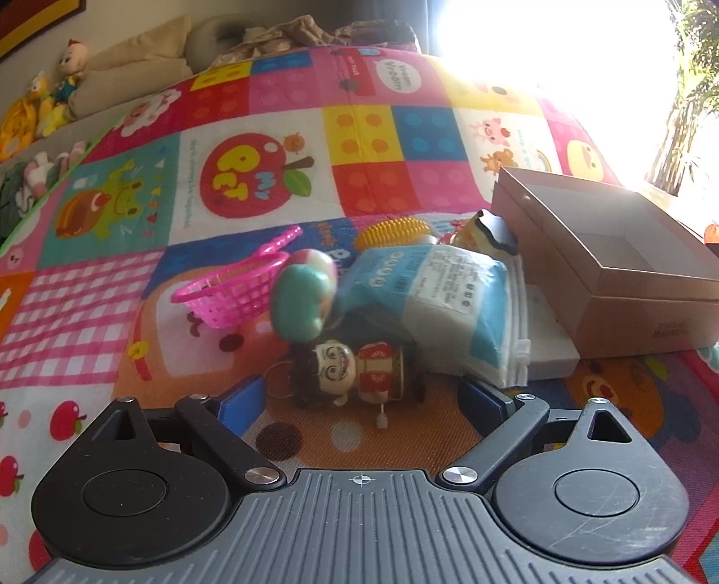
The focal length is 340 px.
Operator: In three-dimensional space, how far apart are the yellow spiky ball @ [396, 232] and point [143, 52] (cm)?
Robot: 122.6
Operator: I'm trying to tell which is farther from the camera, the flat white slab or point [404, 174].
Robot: point [404, 174]
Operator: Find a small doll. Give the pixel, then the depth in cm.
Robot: [355, 373], 13.8 centimetres
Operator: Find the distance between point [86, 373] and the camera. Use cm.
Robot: 16.9
